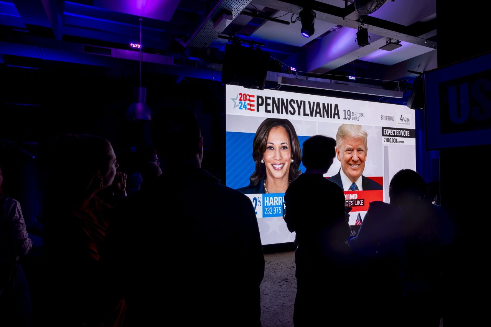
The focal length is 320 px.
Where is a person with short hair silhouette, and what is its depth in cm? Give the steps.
Pixel: (317, 227)
Edges: (313, 325), (318, 135)
Span in the image = sqrt((318 - 313)^2 + (325 - 135)^2) = 190 px
Real span: about 113.5 cm
Distance = focal length * real span / span in the image = 320 * 113.5 / 190 = 191.2 cm
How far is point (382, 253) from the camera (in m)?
1.848
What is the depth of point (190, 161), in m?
1.413
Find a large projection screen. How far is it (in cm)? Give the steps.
Pixel: (308, 124)
Edges: (227, 150), (415, 143)
Span in the image = sqrt((415 - 227)^2 + (150 - 143)^2) = 188 px
Real span: about 284.7 cm
Distance = focal length * real span / span in the image = 320 * 284.7 / 188 = 484.6 cm
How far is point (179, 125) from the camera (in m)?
1.399
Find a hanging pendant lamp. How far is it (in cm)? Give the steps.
Pixel: (139, 96)
Edges: (138, 119), (141, 18)
Span in the image = sqrt((141 - 138)^2 + (119 - 18)^2) = 101 px
Real span: about 131.8 cm
Distance = focal length * real span / span in the image = 320 * 131.8 / 101 = 417.6 cm
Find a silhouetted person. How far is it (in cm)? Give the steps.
Pixel: (188, 239)
Edges: (169, 107), (201, 325)
Span in the image = sqrt((201 - 169)^2 + (325 - 107)^2) = 220 px
Real span: about 92.5 cm
Distance = focal length * real span / span in the image = 320 * 92.5 / 220 = 134.5 cm
